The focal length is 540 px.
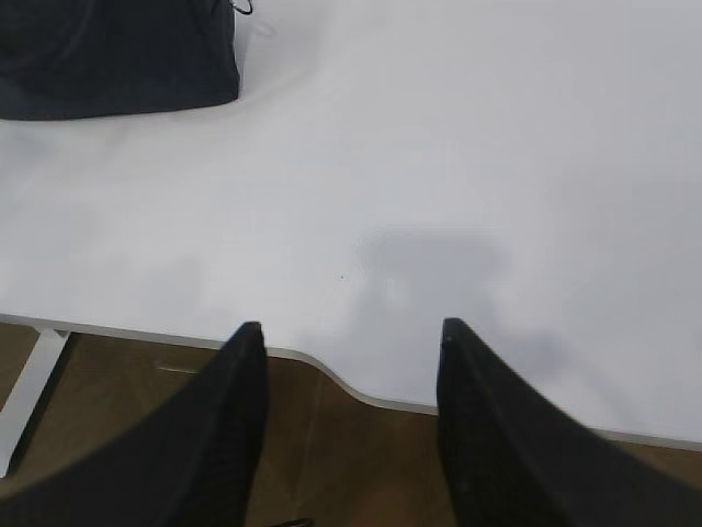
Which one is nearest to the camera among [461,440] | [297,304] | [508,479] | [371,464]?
[508,479]

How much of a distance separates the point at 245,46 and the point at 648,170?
39.6cm

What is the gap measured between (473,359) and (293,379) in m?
1.122

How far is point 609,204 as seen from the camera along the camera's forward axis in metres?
0.425

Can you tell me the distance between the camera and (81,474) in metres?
0.066

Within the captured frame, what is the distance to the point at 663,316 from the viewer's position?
0.370m

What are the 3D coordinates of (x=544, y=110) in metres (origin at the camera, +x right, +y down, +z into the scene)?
(0.172, -0.120, 0.488)

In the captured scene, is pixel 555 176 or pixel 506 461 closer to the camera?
pixel 506 461

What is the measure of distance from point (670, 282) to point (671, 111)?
0.185 metres

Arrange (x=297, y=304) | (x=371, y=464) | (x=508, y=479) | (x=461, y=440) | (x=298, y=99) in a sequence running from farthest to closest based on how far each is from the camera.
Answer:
(x=371, y=464) > (x=298, y=99) > (x=297, y=304) > (x=461, y=440) > (x=508, y=479)

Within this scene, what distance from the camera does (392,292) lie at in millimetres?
386

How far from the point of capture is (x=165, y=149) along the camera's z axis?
18.60 inches

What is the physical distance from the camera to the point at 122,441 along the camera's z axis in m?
0.074

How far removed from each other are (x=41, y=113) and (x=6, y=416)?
919mm

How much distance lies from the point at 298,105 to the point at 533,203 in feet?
0.748

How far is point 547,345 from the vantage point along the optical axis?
0.361 m

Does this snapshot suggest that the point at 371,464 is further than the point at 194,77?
Yes

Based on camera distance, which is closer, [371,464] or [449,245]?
[449,245]

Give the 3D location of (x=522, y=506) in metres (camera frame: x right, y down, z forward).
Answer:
(0.021, 0.032, 0.067)

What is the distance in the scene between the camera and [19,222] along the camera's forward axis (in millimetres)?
428

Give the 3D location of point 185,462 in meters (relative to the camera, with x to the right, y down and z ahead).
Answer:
(-0.021, 0.028, 0.069)

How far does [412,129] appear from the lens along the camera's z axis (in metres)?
0.479

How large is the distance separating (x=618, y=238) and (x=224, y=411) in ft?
1.278
